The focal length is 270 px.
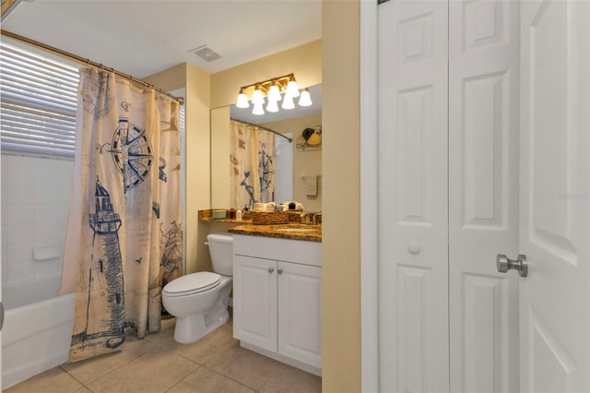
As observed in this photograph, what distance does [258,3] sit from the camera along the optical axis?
1.71m

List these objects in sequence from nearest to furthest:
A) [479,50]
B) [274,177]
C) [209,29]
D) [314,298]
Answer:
1. [479,50]
2. [314,298]
3. [209,29]
4. [274,177]

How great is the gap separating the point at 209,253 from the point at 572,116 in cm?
261

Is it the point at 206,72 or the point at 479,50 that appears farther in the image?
the point at 206,72

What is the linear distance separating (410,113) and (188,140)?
2.01m

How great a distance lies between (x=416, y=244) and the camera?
1.14m

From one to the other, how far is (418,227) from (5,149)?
2895mm

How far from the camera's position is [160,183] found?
7.54 ft

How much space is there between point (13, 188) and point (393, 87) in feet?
9.21

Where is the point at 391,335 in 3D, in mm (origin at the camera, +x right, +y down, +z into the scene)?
(433, 624, 1204)

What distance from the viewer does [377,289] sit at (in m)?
1.22

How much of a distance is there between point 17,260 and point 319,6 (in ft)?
9.70

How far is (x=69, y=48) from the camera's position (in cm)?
222

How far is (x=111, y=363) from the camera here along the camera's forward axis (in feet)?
5.73

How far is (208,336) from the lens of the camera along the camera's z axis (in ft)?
6.82

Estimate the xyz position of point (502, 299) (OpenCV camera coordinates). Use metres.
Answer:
(0.79, 0.39, 1.02)

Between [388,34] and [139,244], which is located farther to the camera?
[139,244]

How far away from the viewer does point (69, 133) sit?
230 cm

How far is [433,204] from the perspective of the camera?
1118 mm

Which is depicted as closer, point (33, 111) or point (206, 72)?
point (33, 111)

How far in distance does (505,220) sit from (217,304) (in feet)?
6.90

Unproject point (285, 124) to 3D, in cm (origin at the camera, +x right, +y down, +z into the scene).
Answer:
(-8, -63, 232)

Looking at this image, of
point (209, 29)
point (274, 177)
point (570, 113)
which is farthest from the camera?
point (274, 177)
